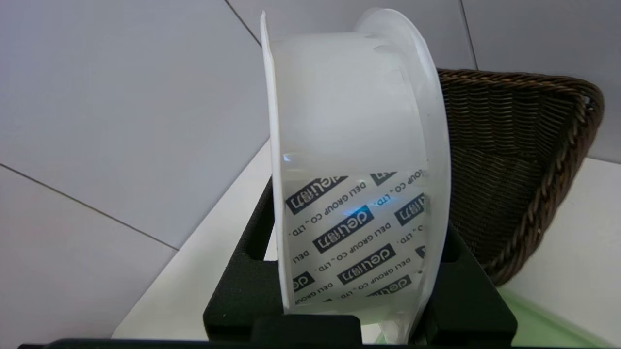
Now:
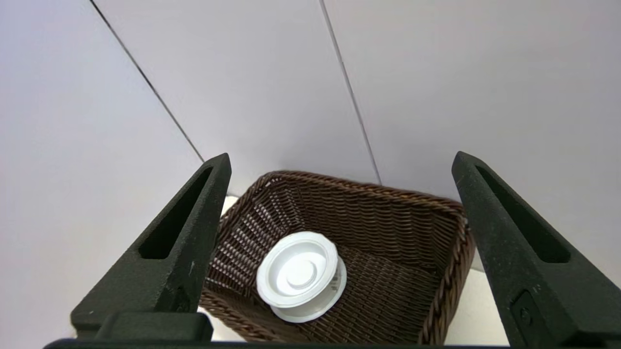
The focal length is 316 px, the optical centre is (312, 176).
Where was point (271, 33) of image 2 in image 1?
out of view
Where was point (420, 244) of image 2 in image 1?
[521, 132]
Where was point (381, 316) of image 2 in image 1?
[473, 206]
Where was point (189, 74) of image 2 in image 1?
out of view
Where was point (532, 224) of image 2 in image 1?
on the gripper
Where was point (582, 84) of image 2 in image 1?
out of view
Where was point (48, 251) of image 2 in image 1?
[165, 162]
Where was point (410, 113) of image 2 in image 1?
out of view
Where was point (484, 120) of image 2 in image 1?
out of view
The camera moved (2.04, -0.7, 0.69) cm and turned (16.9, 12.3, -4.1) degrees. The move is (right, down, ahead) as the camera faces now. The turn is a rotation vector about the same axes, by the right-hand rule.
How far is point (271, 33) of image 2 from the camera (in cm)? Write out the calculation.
Match in image 1: out of view, so can't triangulate
Depth ≈ 30.6 cm
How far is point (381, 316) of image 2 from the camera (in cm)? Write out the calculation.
Match in image 1: (473, 206)
Lens distortion: small
With the camera's turn undone = (473, 206) rotated by (-16.9, -12.3, 4.1) degrees = (398, 309)
Disparity in x = 398 − 381 = 17 px
Pixels from centre = 398 − 312 = 86 px
Depth = (focal length × move right − pixels from centre × move ahead) / disparity = (316 × 2.04 − 86 × 0.69) / 17 = (644.64 − 59.34) / 17 = 585.3 / 17 = 34.4 cm
